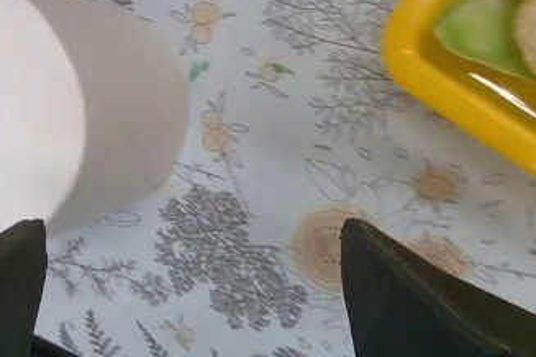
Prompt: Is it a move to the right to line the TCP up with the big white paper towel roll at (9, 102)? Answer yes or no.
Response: No.

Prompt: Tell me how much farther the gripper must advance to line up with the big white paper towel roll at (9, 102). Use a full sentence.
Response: The axial distance from the jaws to the big white paper towel roll at (9, 102) is 3.3 inches.

